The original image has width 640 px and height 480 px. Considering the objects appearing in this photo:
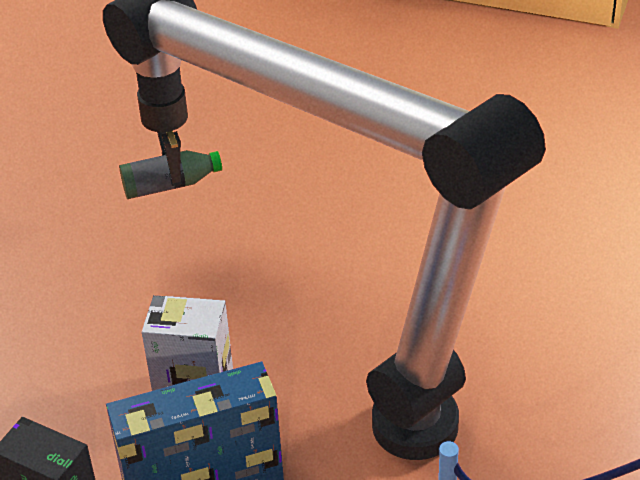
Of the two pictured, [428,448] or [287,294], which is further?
[287,294]

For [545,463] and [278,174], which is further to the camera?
[278,174]

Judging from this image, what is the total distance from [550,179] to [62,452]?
0.907 meters

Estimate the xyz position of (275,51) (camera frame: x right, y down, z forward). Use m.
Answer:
(-0.052, -0.222, 1.678)

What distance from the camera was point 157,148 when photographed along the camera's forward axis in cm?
234.5

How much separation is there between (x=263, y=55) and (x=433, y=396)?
0.480 meters

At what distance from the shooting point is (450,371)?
5.938 ft

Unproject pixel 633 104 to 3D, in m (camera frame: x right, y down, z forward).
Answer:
(0.525, -0.227, 2.385)

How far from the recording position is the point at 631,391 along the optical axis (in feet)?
6.339

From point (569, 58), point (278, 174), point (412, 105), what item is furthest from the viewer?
point (569, 58)

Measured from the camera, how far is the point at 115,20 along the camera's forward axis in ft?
6.107

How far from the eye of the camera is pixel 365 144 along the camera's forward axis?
233.4 centimetres

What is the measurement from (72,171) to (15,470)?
653 mm

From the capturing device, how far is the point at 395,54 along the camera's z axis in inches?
98.88

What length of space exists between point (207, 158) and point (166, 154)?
3.19 inches

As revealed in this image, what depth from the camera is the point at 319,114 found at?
1630 mm

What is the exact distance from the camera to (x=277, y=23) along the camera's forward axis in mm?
2593
